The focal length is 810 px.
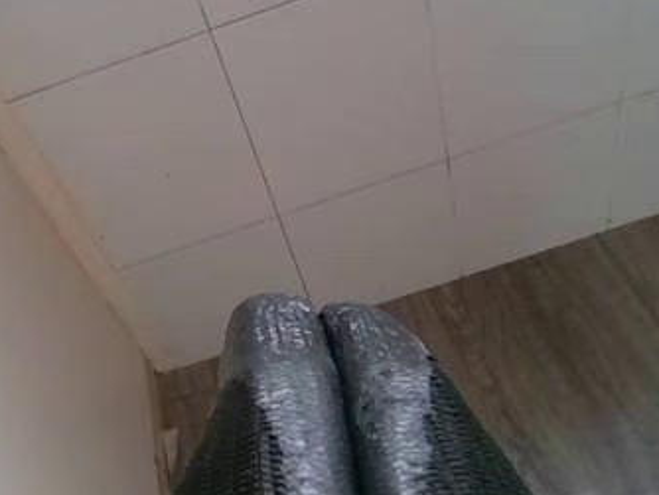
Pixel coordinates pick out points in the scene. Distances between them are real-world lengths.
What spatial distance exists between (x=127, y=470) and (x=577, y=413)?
49.1 centimetres

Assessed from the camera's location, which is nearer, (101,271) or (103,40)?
(103,40)

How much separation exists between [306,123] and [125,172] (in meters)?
0.192

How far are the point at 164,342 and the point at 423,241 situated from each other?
1.156ft

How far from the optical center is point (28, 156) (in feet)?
2.501

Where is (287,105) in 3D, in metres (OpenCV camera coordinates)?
(-0.043, -0.141, 0.795)

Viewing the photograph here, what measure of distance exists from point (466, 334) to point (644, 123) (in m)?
0.318

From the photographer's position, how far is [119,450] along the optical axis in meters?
0.804

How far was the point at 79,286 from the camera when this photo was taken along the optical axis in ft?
2.759

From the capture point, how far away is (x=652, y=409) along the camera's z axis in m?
0.893

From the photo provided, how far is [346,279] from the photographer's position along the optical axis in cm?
101.2

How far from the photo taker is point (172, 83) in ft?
2.445

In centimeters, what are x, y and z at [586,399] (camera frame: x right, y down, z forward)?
(28.5, 16.9, 91.4)

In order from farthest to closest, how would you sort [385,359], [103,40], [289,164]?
[289,164] → [103,40] → [385,359]

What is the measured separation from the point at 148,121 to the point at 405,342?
72.5cm

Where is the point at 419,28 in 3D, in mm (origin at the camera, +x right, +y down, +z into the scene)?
(84, -207, 766)

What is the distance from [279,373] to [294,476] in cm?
1.1

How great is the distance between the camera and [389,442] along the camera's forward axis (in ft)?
0.210

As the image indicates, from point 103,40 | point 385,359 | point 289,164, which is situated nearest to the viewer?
point 385,359

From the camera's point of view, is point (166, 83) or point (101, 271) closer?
point (166, 83)

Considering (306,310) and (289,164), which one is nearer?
(306,310)

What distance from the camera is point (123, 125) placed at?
0.766m

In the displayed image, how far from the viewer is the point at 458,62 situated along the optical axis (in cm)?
80.8
